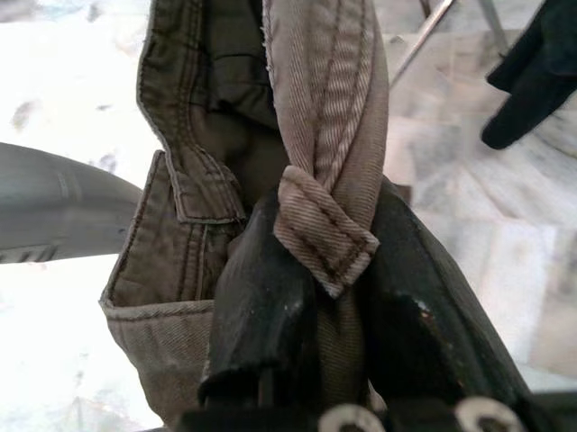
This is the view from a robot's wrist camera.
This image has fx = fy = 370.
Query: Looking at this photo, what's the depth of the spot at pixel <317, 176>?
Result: Roughly 6.8 centimetres.
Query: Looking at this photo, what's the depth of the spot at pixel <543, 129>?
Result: Roughly 91.2 centimetres.
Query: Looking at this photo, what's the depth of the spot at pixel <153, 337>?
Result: Roughly 8.5 centimetres.
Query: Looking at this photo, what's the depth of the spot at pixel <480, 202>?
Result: Roughly 85.6 centimetres.
